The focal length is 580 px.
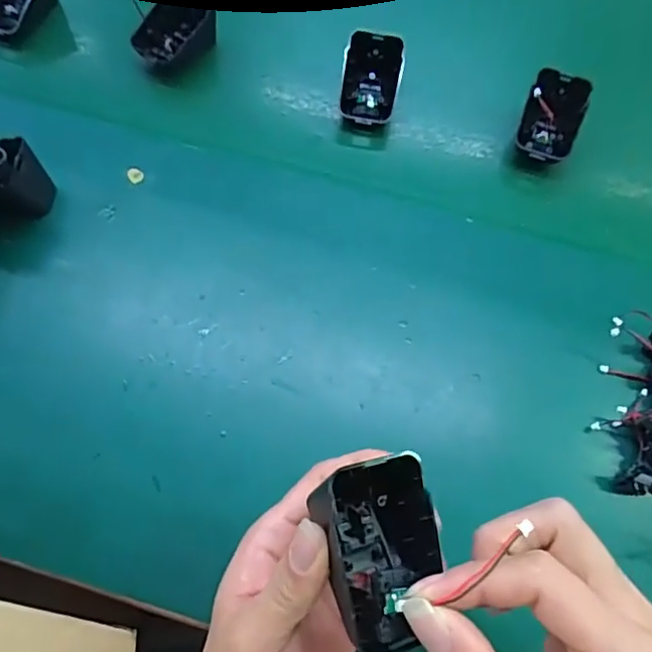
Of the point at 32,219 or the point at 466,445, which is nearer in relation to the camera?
the point at 466,445

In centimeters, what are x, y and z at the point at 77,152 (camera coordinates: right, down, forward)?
(-18.5, -12.9, 43.4)

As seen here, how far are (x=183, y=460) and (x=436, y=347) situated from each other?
0.571ft

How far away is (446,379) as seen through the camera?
1.208ft

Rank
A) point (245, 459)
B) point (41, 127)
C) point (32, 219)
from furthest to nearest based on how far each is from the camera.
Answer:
point (41, 127) > point (32, 219) > point (245, 459)

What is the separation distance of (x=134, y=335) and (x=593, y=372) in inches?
11.81

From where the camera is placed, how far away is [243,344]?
371mm

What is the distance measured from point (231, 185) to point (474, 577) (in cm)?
31.1

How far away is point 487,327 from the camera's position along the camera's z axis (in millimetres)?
388

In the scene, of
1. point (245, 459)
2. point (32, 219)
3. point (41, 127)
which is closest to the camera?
point (245, 459)

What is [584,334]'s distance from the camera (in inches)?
15.31

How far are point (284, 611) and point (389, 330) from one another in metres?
0.202

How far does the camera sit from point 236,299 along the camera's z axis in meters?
0.384

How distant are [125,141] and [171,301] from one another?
0.144 meters

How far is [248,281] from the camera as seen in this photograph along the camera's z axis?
38.9 centimetres

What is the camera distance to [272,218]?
40.6 centimetres

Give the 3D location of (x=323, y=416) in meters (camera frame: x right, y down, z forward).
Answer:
(-0.001, 0.056, 0.354)

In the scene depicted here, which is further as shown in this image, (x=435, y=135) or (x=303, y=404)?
(x=435, y=135)

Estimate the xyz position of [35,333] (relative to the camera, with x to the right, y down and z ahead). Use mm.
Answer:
(-186, 5, 372)

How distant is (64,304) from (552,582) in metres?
0.328

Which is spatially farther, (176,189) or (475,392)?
(176,189)

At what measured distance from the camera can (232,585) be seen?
0.247m

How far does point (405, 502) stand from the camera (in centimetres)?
23.3
